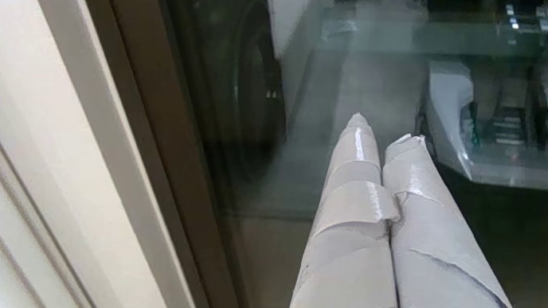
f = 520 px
nearer item, point (301, 52) vs point (121, 236) - Point (301, 52).
nearer item, point (17, 81) vs point (299, 243) - Point (17, 81).
depth to point (460, 150) - 32.0 inches.
measured distance point (121, 236) to point (272, 161) - 11.4 inches.
point (272, 161) distance to camera - 35.8 inches.
spatial distance point (17, 81) to point (299, 243) - 22.3 inches.
